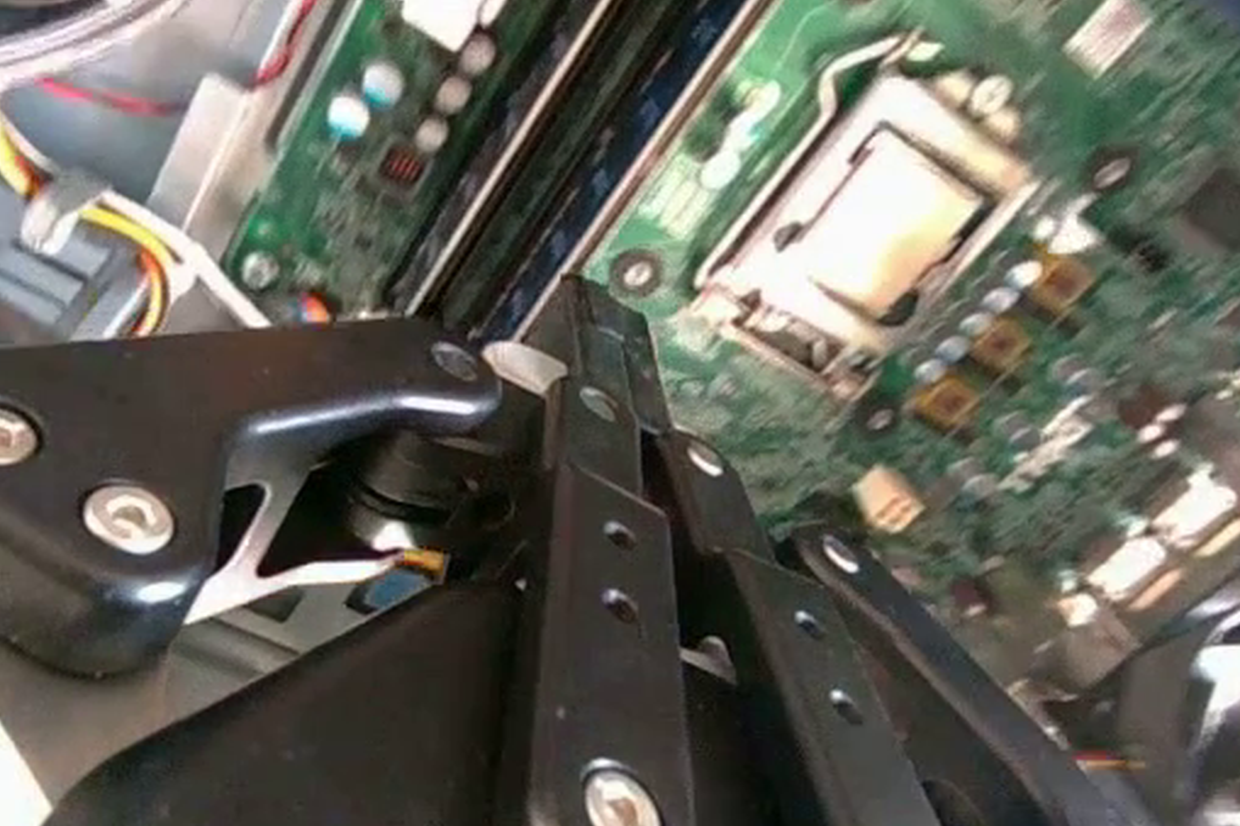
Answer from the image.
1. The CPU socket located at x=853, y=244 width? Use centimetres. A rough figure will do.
7 cm.
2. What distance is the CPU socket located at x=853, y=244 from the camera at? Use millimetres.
212 mm.
